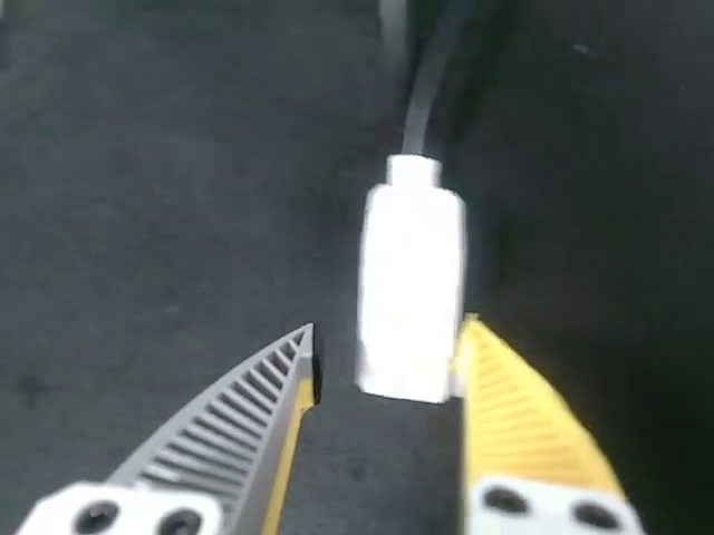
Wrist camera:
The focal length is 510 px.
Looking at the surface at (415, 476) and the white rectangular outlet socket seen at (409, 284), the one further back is the surface at (415, 476).
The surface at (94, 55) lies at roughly fourteen centimetres from the camera.
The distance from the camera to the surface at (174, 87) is fourteen centimetres.
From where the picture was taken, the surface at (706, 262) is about fourteen centimetres away.
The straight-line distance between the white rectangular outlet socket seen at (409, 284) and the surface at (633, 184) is seven centimetres.
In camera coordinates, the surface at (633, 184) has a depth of thirteen centimetres.
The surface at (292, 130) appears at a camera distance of fourteen centimetres.
